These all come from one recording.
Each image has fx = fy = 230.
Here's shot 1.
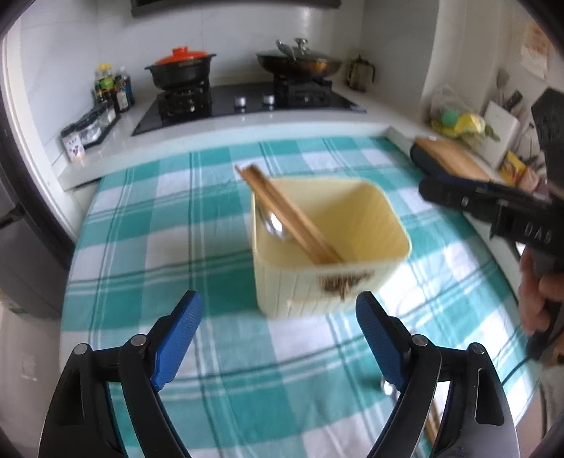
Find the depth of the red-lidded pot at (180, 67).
approximately 50.9 centimeters
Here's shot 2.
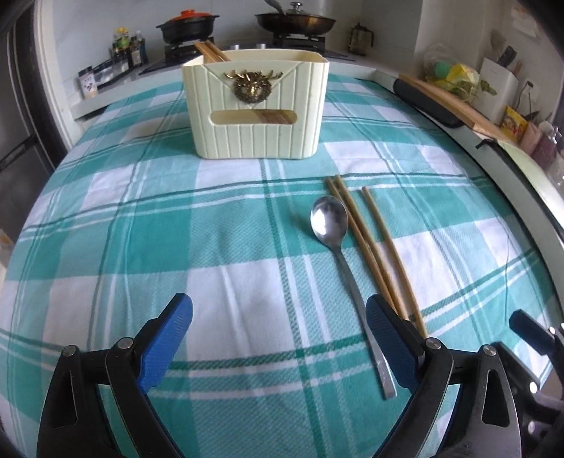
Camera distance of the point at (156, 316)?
approximately 14.6 centimeters
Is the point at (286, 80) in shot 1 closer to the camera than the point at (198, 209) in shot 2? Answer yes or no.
no
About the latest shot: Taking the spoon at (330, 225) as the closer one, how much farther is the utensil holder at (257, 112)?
approximately 3.0 centimeters
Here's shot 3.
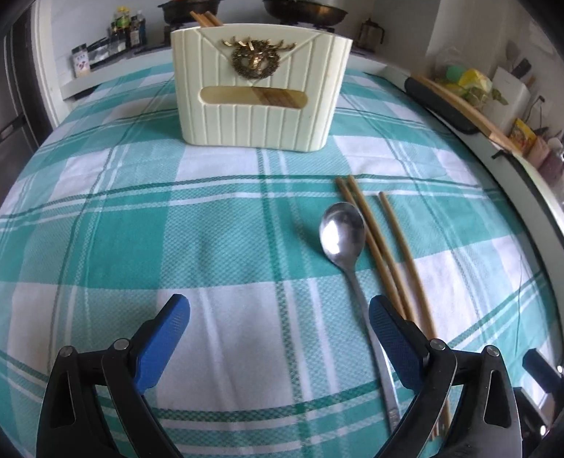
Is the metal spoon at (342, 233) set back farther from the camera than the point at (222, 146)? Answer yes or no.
no
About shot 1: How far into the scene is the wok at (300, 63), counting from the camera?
approximately 56.8 centimeters
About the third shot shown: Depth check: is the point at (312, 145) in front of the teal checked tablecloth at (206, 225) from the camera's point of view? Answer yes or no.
no
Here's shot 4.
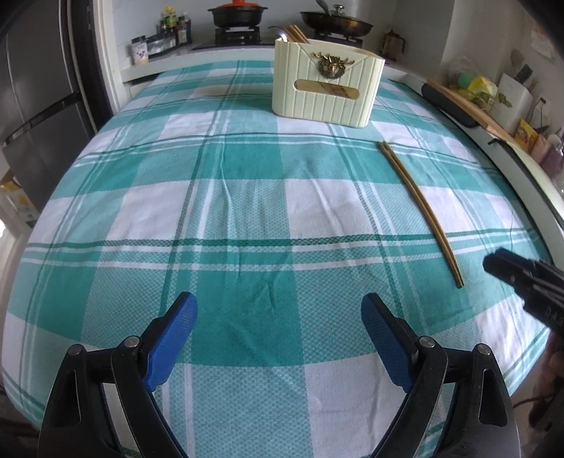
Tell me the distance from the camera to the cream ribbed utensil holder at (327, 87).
approximately 27.9 centimeters
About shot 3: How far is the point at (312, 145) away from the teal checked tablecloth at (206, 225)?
approximately 13.4 centimeters
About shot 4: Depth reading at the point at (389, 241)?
approximately 19.1 centimeters
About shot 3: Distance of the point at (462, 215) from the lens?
approximately 20.7 centimeters
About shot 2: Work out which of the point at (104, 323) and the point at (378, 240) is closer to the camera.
the point at (104, 323)
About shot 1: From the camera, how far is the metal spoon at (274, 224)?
approximately 26.2 centimeters
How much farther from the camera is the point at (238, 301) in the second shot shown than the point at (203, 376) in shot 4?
4.6 centimeters
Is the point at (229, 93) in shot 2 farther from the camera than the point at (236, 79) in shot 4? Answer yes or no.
no
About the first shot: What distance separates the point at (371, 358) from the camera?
approximately 24.2 centimeters
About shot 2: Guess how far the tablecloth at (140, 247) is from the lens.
approximately 18.3 centimeters
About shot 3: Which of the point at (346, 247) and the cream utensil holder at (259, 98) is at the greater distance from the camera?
the cream utensil holder at (259, 98)
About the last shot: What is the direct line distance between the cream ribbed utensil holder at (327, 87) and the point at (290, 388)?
approximately 35.2 centimeters
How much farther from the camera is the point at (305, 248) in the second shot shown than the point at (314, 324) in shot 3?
6.8 centimeters
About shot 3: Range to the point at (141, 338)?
approximately 6.7 centimeters
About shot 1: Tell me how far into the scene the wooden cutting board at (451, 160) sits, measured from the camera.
approximately 46.8 centimeters
